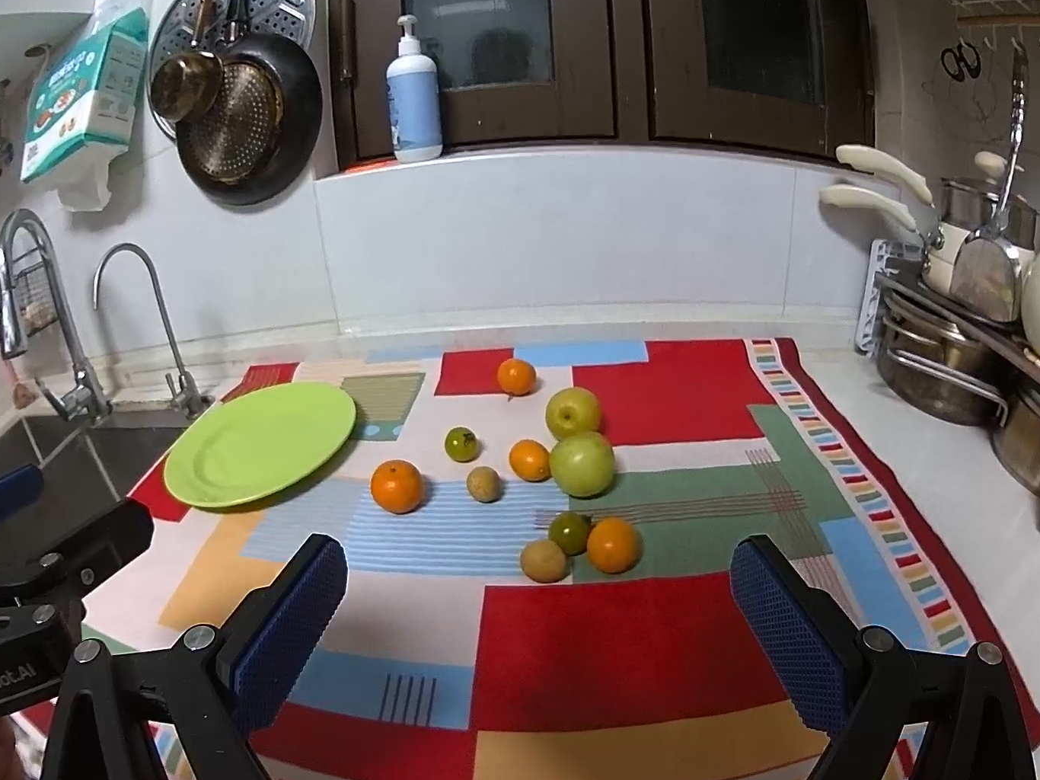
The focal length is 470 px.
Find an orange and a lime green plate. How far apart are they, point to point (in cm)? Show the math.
Orange: pixel (398, 487), depth ≈ 33.6 cm
Lime green plate: pixel (254, 445), depth ≈ 42.6 cm
Gap across the image ≈ 19.3 cm
Depth gap = 42.6 − 33.6 = 9.0 cm
Distance = √(gap across the image² + depth gap²) = √(19.3² + 9.0²) = 21.3 cm
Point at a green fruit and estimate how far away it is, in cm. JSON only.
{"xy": [567, 532], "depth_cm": 29.8}
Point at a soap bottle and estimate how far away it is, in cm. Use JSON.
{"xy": [410, 75], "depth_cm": 43.2}
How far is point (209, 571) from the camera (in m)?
0.281
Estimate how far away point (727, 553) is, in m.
0.294
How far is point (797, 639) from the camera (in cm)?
7.2
